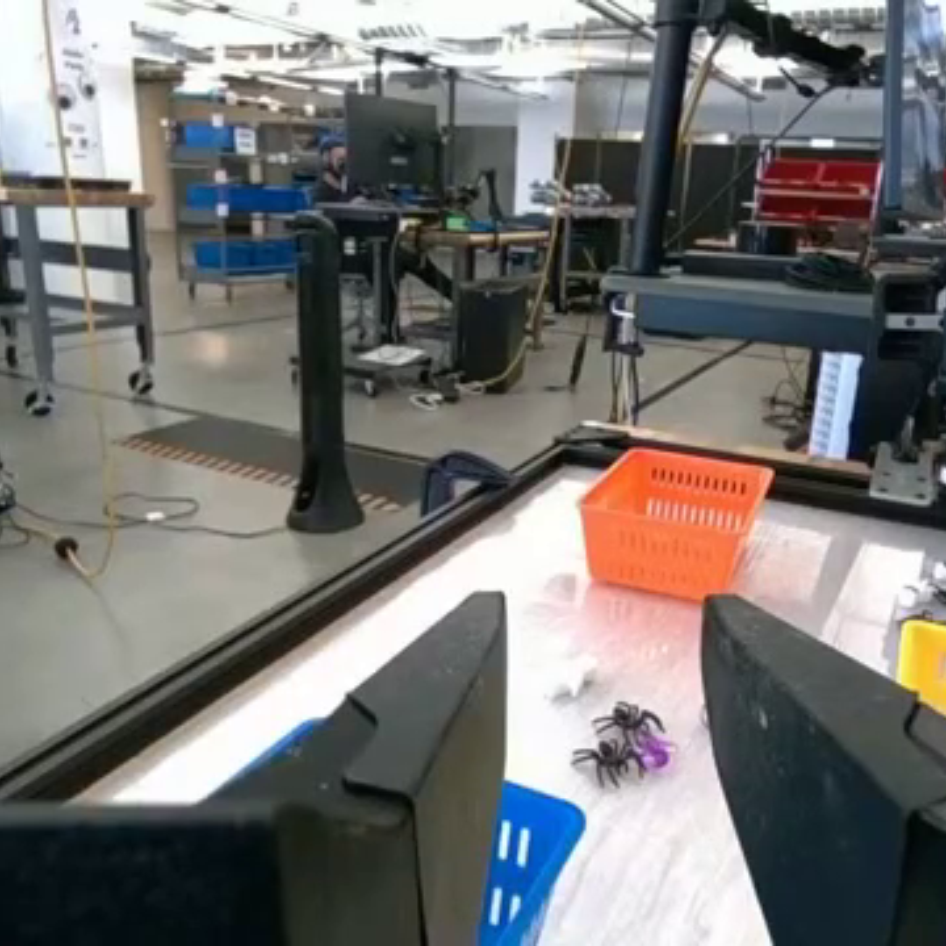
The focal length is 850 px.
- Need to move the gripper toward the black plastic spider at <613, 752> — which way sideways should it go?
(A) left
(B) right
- (B)
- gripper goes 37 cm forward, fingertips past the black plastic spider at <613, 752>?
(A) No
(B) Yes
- (B)
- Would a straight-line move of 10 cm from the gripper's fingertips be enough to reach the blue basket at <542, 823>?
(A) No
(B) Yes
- (A)
